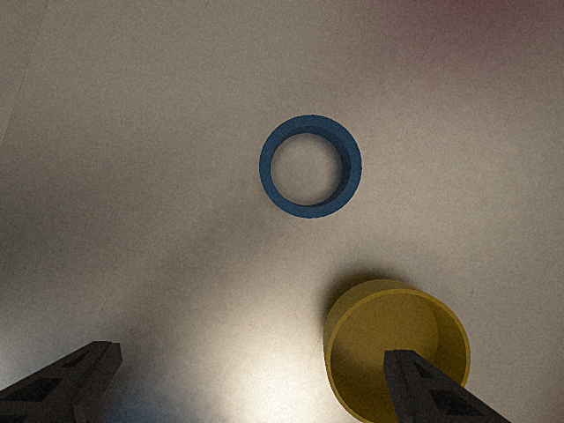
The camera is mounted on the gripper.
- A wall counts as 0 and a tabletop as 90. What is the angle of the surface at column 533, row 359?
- 90 deg
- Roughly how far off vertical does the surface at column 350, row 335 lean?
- 90 deg
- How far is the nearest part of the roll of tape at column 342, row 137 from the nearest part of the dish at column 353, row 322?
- 8 cm
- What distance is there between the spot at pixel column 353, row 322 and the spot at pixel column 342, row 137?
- 20 cm
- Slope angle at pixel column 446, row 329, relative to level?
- 85 deg
